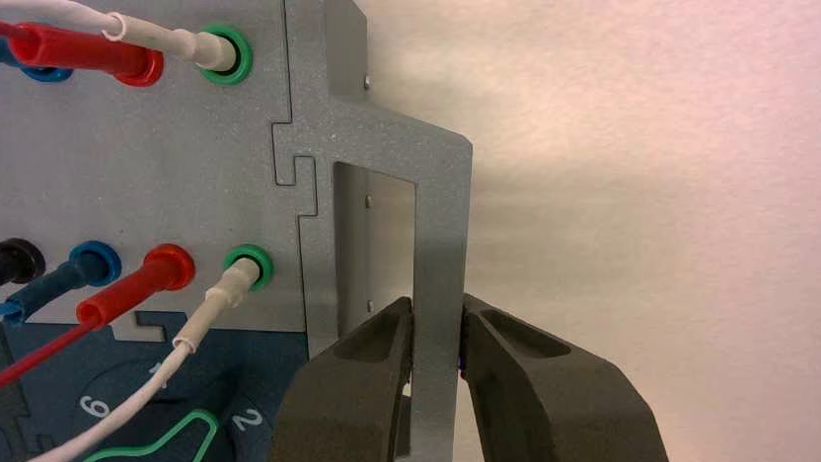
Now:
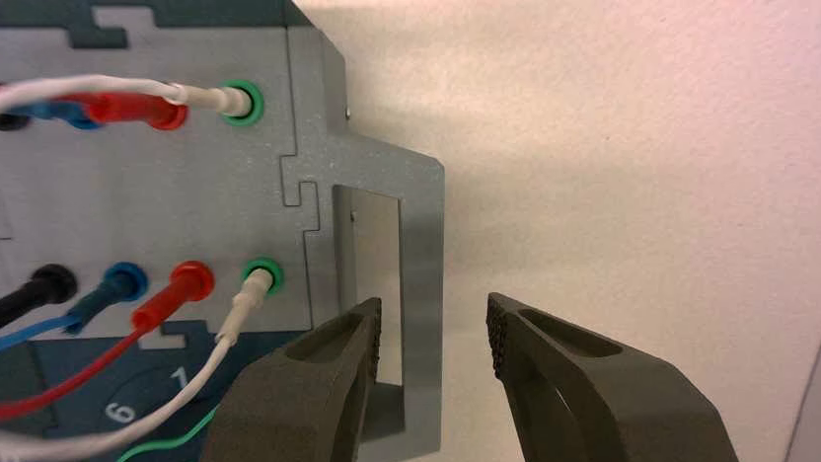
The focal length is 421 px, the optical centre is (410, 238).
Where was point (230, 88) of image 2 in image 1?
moved
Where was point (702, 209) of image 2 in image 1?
out of view
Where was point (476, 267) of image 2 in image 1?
[636, 268]
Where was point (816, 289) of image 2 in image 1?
out of view
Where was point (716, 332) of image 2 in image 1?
out of view
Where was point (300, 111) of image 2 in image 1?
moved
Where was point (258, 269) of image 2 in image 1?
moved
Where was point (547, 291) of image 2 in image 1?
[712, 302]
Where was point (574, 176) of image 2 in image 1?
[771, 172]
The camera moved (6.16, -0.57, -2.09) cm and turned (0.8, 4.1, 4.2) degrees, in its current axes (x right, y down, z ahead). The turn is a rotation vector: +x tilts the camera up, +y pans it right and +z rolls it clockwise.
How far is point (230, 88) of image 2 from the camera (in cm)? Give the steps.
In image 1: it moved, so can't triangulate
Depth ≈ 12.3 cm
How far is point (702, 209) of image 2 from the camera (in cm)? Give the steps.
In image 1: out of view, so can't triangulate
Depth ≈ 23.2 cm
